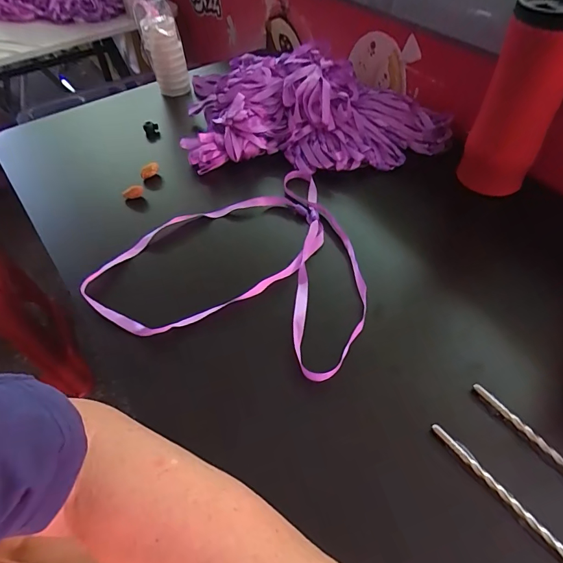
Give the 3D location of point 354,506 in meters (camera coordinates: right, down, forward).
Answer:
(0.056, 0.171, 0.308)

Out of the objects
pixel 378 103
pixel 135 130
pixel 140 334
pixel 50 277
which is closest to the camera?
pixel 140 334

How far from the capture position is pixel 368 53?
63.5 centimetres

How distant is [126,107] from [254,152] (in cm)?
33.5

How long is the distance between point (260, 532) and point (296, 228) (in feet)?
1.042

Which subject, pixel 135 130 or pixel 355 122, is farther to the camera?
pixel 135 130

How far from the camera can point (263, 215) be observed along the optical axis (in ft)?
1.523

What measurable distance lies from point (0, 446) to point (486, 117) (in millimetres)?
493

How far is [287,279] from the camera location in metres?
0.395

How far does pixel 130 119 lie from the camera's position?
2.315 ft

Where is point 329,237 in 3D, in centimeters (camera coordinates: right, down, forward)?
(5.0, -4.6, 42.2)

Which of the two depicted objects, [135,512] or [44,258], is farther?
[44,258]

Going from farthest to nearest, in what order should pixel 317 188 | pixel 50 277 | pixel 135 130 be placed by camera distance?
pixel 50 277, pixel 135 130, pixel 317 188

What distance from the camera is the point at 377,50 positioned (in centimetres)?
61.3

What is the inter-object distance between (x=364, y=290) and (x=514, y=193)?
0.777 feet

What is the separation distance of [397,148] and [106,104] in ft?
1.593

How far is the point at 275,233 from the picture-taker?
46.5cm

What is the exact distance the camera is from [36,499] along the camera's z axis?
0.200 m

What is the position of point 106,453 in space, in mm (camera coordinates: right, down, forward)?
(-99, 97, 229)

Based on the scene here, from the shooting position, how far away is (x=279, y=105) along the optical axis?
1.767 feet

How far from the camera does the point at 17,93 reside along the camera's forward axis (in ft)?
7.297

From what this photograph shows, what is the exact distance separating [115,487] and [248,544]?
0.252 feet

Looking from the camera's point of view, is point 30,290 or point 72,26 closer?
point 72,26
